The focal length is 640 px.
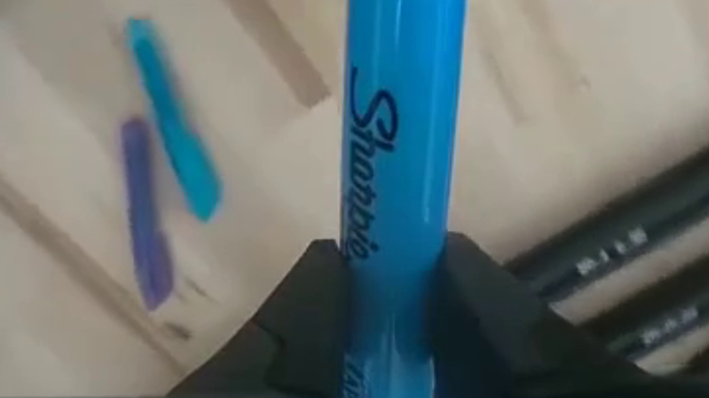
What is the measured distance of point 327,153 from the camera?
27.9 centimetres

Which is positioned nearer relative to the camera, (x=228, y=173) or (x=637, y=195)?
(x=228, y=173)

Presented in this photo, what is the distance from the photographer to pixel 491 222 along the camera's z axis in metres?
0.305

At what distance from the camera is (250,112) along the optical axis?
267 millimetres

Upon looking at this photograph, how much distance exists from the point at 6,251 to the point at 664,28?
1.001 feet

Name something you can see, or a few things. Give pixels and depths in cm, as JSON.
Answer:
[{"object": "blue marker", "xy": [405, 95], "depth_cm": 8.3}]

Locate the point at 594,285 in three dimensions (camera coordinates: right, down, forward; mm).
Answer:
(114, 41, 314)

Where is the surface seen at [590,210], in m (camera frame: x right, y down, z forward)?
(0.111, 0.005, 0.309)

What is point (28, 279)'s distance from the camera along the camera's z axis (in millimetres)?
288

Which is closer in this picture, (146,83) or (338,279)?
(338,279)

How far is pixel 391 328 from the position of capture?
0.093 m

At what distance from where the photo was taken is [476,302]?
81mm

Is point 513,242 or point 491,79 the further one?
point 513,242

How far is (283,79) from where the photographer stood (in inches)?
10.32

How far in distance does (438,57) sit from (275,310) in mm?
38

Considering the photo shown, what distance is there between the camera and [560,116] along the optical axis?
11.23 inches
